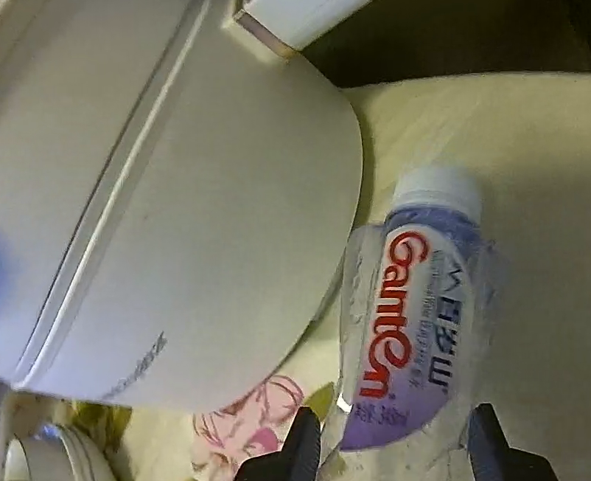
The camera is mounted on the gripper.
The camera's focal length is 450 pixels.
Distance of the spot at pixel (x=527, y=63) from the lens?
A) 23 inches
B) 7 inches
C) 13 inches
C
what depth is the spot at pixel (x=272, y=444) at
A) 8 inches
B) 12 inches
A
Which of the spot at pixel (x=438, y=339) or the spot at pixel (x=313, y=19) is the shorter distance from the camera?
A) the spot at pixel (x=438, y=339)
B) the spot at pixel (x=313, y=19)
A
Can you tell how far the spot at pixel (x=409, y=184) is from the camera?
A) 13 inches
B) 6 inches
C) 27 inches
D) 3 inches
B
Tell me the distance between the camera and the spot at pixel (x=144, y=184).
A) 10 inches
B) 3 inches
C) 5 inches
C
i need the depth for the spot at pixel (x=99, y=77)
A) 5 inches
B) 2 inches
C) 3 inches
A
